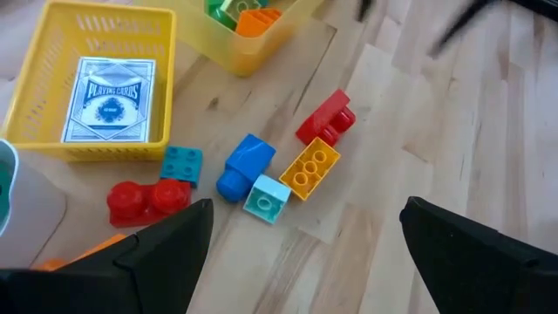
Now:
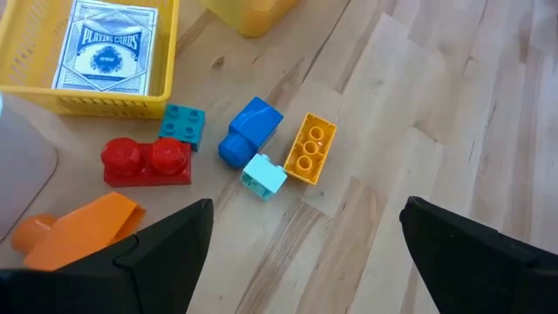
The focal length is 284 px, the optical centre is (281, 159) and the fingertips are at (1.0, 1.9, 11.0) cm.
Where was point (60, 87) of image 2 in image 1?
[68, 139]
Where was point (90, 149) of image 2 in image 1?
[96, 194]
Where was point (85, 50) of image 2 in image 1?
[91, 103]
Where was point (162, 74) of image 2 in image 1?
[161, 120]
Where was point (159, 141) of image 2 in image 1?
[160, 183]
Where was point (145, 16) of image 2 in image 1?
[144, 67]
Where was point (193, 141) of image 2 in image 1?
[192, 180]
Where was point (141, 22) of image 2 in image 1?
[141, 73]
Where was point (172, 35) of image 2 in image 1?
[169, 83]
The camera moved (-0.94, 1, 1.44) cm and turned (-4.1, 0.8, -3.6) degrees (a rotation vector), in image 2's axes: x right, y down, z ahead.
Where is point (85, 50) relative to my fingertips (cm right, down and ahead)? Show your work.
Match in image 1: (91, 103)
Lens distortion: small
Corrected for the turn = (91, 103) rotated by (4.1, -0.8, 3.6) degrees = (86, 69)
Parallax in y = 69 - 50 = 19 px
Pixels from centre = 69 - 159 = -90 px
Depth = (focal length * move down - pixels from centre * move ahead) / parallax = (284 * 1 - (-90) * 1.44) / 19 = (284 - (-129.6)) / 19 = 413.6 / 19 = 21.8 cm
Right of the camera ≈ -15.3 cm
Down from the camera ≈ -8.5 cm
From the fingertips = (right, down, depth) - fingertips = (-15.3, -8.5, 21.8) - (1.0, 1.9, 11.0) = (-16.3, -10.4, 10.8) cm
Between the fingers? no
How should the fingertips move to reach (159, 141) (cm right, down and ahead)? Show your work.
Match in image 1: (160, 183)
Lens distortion: small
Corrected for the turn = (160, 183) rotated by (4.1, -0.8, 3.6) degrees = (155, 155)
Parallax in y = 155 - 141 = 14 px
Pixels from centre = 155 - 159 = -4 px
Depth = (focal length * move down - pixels from centre * move ahead) / parallax = (284 * 1 - (-4) * 1.44) / 14 = (284 - (-5.76)) / 14 = 289.76 / 14 = 20.7 cm
Right of the camera = (x - centre x) * depth / focal length = (159 - 281) * 20.7 / 284 = -8.9 cm
Down from the camera = (y - centre y) * depth / focal length = (141 - 159) * 20.7 / 284 = -1.3 cm
From the fingertips = (right, down, depth) - fingertips = (-8.9, -1.3, 20.7) - (1.0, 1.9, 11.0) = (-9.9, -3.2, 9.7) cm
Between the fingers? no
